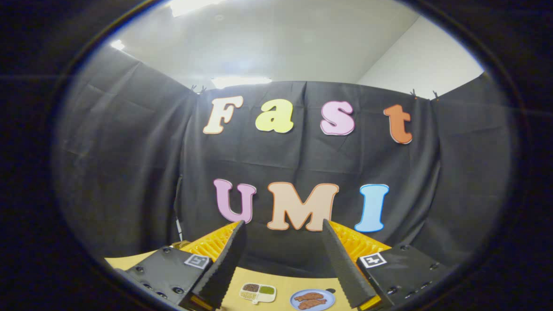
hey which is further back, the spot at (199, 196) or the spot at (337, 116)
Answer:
the spot at (199, 196)
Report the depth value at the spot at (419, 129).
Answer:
58.2 centimetres
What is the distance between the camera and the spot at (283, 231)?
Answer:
72.2 centimetres
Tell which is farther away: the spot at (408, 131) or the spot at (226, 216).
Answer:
the spot at (226, 216)
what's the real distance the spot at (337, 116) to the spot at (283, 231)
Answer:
76.1 centimetres
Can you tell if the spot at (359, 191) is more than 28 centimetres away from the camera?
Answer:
yes
